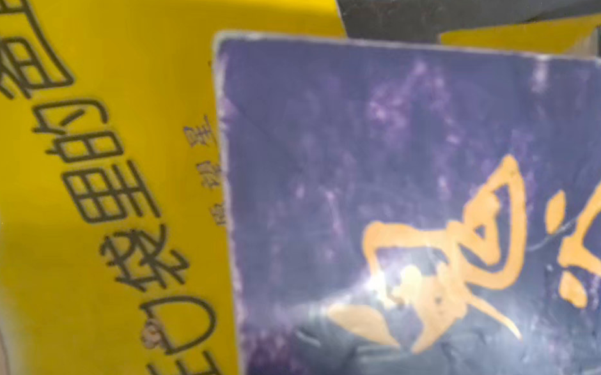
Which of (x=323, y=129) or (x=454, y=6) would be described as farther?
(x=454, y=6)

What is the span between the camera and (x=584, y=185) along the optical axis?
86mm

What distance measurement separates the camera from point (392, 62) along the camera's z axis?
0.259ft

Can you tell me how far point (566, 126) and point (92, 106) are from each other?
0.106 metres

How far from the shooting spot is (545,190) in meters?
0.084

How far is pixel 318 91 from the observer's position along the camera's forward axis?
76mm

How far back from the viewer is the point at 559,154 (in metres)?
0.085

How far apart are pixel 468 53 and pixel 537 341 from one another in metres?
0.057

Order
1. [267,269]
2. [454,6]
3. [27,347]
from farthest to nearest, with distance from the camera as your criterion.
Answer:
1. [454,6]
2. [27,347]
3. [267,269]

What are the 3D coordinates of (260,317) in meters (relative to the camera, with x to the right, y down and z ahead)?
(-0.006, 0.020, 0.072)

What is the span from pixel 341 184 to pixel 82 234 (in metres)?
0.065

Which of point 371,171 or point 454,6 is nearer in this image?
point 371,171

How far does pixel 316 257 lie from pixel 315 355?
0.016 metres

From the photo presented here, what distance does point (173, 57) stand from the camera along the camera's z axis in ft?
0.360

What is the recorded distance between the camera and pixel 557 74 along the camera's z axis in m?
0.086

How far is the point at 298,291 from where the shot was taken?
73 mm

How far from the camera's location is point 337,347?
73 millimetres

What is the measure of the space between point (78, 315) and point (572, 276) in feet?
0.363

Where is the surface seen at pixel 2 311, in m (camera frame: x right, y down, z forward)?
(-0.064, 0.026, 0.107)

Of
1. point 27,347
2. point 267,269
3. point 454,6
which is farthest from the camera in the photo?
point 454,6

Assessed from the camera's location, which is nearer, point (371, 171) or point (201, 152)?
point (371, 171)

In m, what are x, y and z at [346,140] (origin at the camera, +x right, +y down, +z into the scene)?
(0.009, -0.007, 0.076)
